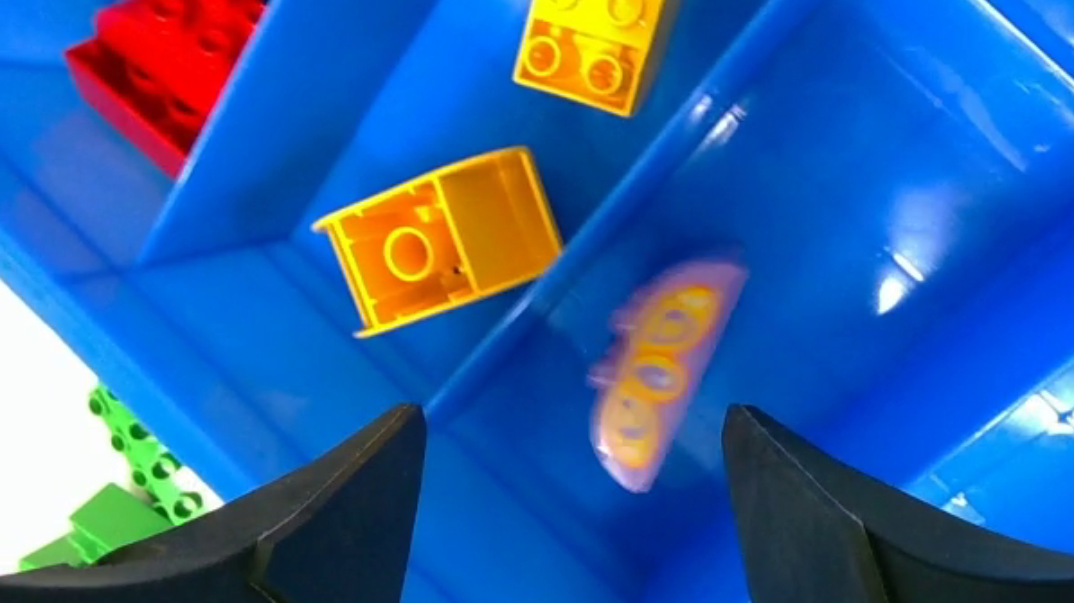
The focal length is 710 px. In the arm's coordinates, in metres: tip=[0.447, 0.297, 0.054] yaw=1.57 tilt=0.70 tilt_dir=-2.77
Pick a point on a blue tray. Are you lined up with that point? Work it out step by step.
Blue tray: at (898, 103)
Where the gripper would land if it went straight down: (607, 380)
Gap right in the image ≈ 0.066 m
Gap up in the image ≈ 0.067 m
Image right, in the arm's axes = (cos(yaw), sin(yaw)) = (cos(1.57), sin(1.57)) = (0.001, 1.000)
Image up, in the arm's axes = (-sin(yaw), cos(yaw)) = (-1.000, 0.001)
Move = gap right × image right + gap up × image up = 0.066 × (0.001, 1.000) + 0.067 × (-1.000, 0.001) = (-0.067, 0.066) m
New position = tip + move = (0.447, 0.297) + (-0.067, 0.066) = (0.380, 0.363) m
Length of the move = √((-0.067)² + 0.066²) = 0.094 m
Lined up (within 0.02 m)? 0.094 ≥ 0.02, so no
